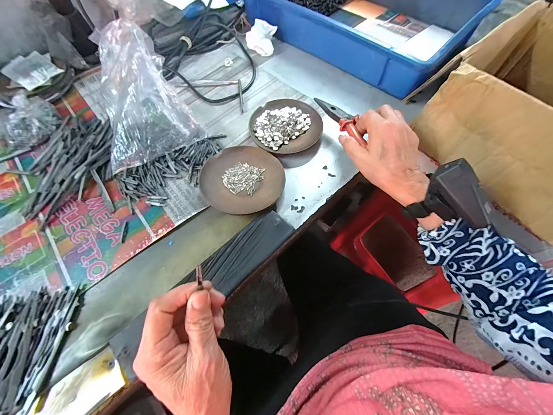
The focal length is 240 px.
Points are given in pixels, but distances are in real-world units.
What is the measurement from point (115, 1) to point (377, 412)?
0.727m

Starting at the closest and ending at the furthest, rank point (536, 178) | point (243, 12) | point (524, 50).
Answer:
point (536, 178)
point (524, 50)
point (243, 12)

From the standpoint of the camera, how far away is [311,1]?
0.501 m

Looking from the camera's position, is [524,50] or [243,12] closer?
[524,50]

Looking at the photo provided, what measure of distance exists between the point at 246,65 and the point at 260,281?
2.320 feet

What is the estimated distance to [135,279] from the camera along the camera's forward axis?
28.4 cm

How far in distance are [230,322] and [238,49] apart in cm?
81.0

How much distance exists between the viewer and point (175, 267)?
290 mm

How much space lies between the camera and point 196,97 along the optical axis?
436 millimetres

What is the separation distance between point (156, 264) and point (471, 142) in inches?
17.16

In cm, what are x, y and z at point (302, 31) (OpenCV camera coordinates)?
(5.1, -34.1, 45.9)

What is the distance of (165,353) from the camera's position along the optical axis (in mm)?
178

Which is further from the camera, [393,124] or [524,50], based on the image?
[524,50]

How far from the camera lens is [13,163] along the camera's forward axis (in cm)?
37.2

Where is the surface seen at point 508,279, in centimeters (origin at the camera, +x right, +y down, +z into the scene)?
(24.7, 7.6, 25.3)

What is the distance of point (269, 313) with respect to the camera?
0.869 m

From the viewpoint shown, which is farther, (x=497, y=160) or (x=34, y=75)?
(x=34, y=75)

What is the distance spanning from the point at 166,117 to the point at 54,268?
0.791 feet

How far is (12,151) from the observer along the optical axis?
1.244ft

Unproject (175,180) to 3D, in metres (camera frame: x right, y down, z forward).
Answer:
(-0.147, -0.039, 0.347)

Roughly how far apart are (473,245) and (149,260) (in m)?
0.380

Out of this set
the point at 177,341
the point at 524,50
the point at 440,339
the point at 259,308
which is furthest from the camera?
the point at 259,308

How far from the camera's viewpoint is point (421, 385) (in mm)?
220
